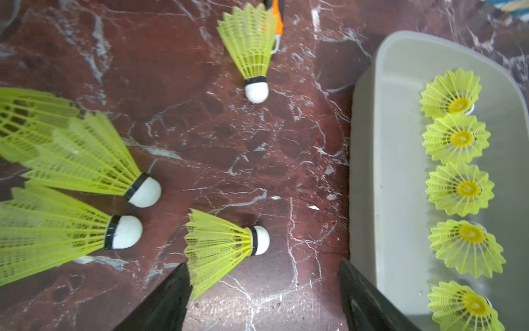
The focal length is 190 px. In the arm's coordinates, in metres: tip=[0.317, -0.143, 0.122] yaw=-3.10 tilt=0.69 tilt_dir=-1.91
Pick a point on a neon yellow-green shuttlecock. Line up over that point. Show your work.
Neon yellow-green shuttlecock: pixel (463, 311)
Where the gripper would land: (239, 239)
Offset right in the image ≈ 0.288 m
Offset up in the image ≈ -0.099 m
Image right, in the arm's axes = (cos(yaw), sin(yaw)) = (cos(-3.10), sin(-3.10)) = (-0.999, -0.042)
Image up, in the arm's axes = (-sin(yaw), cos(yaw)) = (0.042, -0.999)
Move = offset right · image right + offset up · image up = 0.288 · (-0.999, -0.042) + (-0.099) · (0.042, -0.999) = (-0.292, 0.087) m
Goal = tip + move = (0.317, -0.143) + (-0.292, 0.087) = (0.025, -0.056) m
Length of the move = √((-0.292)² + 0.087²) = 0.305 m
Already lined up (within 0.02 m)? 0.305 ≥ 0.02, so no
